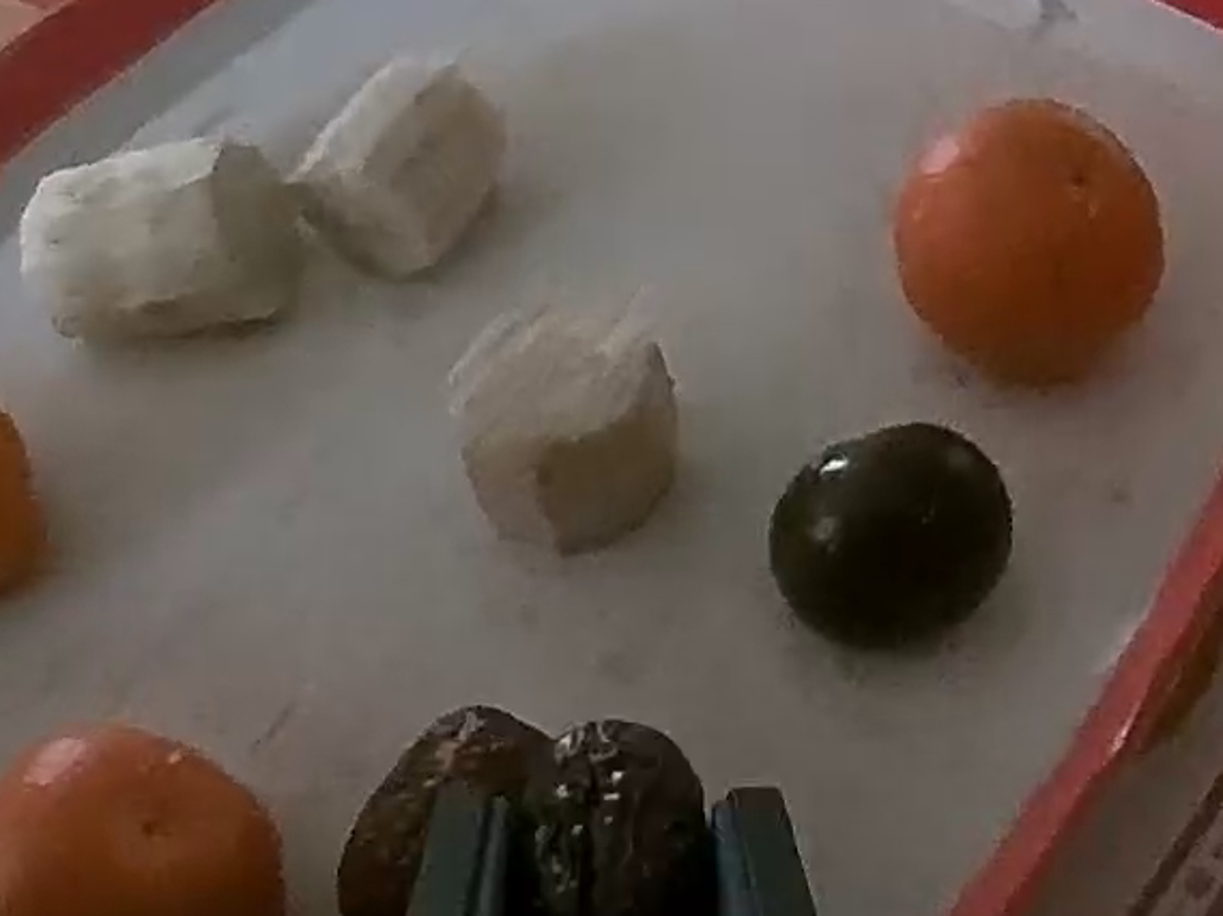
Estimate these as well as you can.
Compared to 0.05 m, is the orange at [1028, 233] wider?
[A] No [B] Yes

A

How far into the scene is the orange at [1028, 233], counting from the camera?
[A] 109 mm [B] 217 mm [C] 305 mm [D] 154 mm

D

